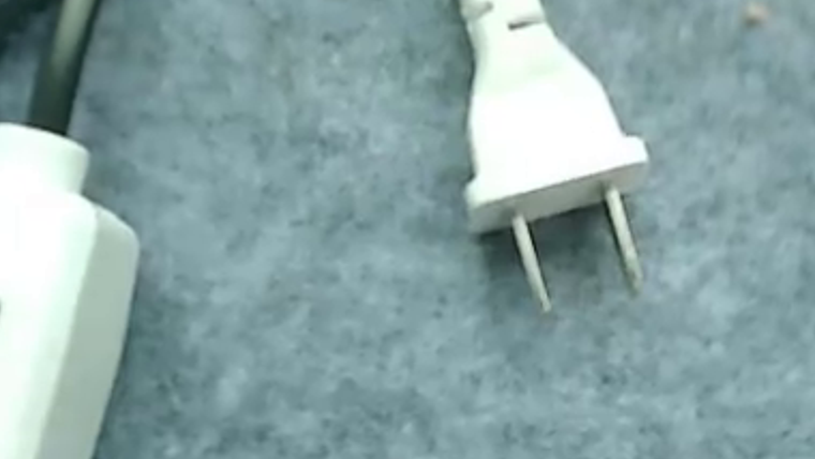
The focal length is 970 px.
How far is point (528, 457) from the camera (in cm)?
13.0
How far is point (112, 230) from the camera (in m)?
0.119
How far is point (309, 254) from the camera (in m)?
0.132
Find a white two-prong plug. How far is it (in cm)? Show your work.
Pixel: (552, 146)
Opposite edges: (469, 123), (614, 113)
Size in pixels = sqrt((614 - 469)**2 + (123 - 113)**2) = 145 px
Real size ~ 1.9 cm
Distance from the camera = focal length * real size / size in pixels = 970 * 1.9 / 145 = 12.7 cm
